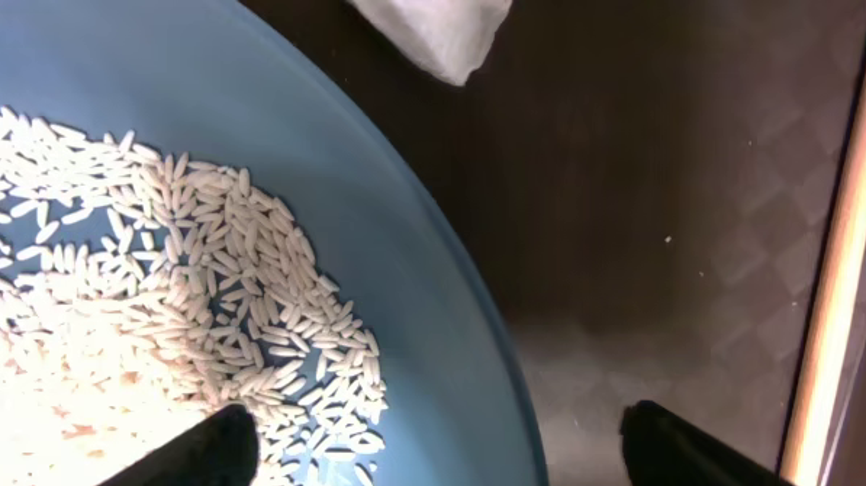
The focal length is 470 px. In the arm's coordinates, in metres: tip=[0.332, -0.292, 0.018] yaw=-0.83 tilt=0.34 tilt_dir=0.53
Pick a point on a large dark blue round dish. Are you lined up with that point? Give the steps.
Large dark blue round dish: pixel (131, 79)
Going straight down, the gripper lands at: (426, 395)
Offset right in the picture ≈ -0.060 m
Offset up in the picture ≈ 0.070 m
Picture right, in the arm's axes = (cos(yaw), sin(yaw)) = (cos(-0.83), sin(-0.83)) = (0.675, -0.738)
Picture up, in the arm's axes = (-sin(yaw), cos(yaw)) = (0.738, 0.675)
Move = offset right · picture right + offset up · picture up = -0.060 · (0.675, -0.738) + 0.070 · (0.738, 0.675) = (0.011, 0.092) m
Goal = tip + move = (0.332, -0.292) + (0.011, 0.092) = (0.343, -0.200) m
Distance to move = √(0.011² + 0.092²) = 0.093 m
Lined up (within 0.02 m)? 0.093 ≥ 0.02, so no
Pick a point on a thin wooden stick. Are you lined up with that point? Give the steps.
Thin wooden stick: pixel (830, 321)
Going straight down, the gripper lands at: (426, 395)
Offset right in the picture ≈ 0.101 m
Offset up in the picture ≈ 0.017 m
Picture right, in the arm's axes = (cos(yaw), sin(yaw)) = (cos(-0.83), sin(-0.83)) = (0.675, -0.738)
Picture up, in the arm's axes = (-sin(yaw), cos(yaw)) = (0.738, 0.675)
Move = offset right · picture right + offset up · picture up = 0.101 · (0.675, -0.738) + 0.017 · (0.738, 0.675) = (0.081, -0.063) m
Goal = tip + move = (0.332, -0.292) + (0.081, -0.063) = (0.413, -0.355) m
Distance to move = √(0.081² + (-0.063)²) = 0.103 m
Lined up (within 0.02 m)? 0.103 ≥ 0.02, so no
